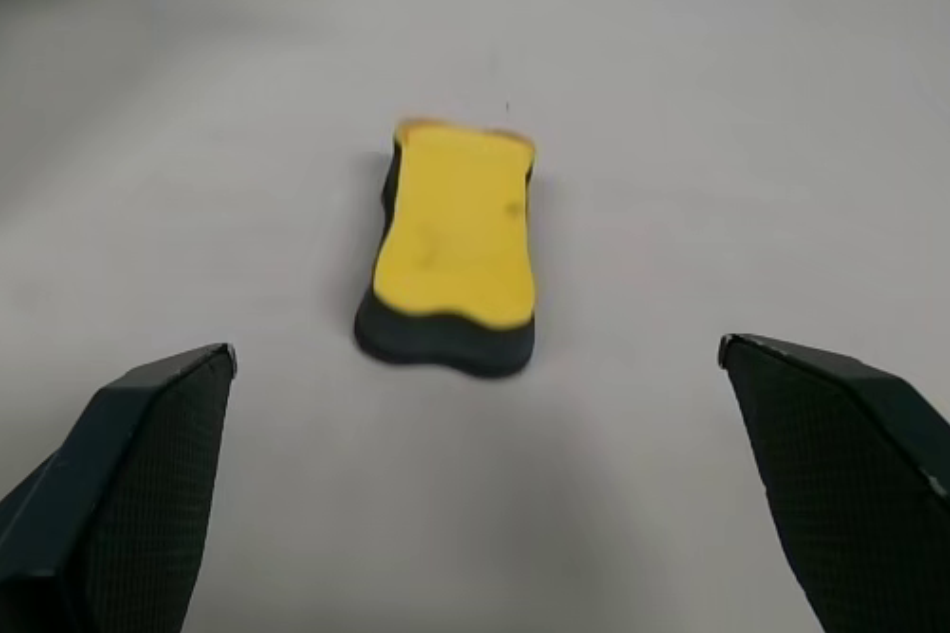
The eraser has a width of 1.3 in.
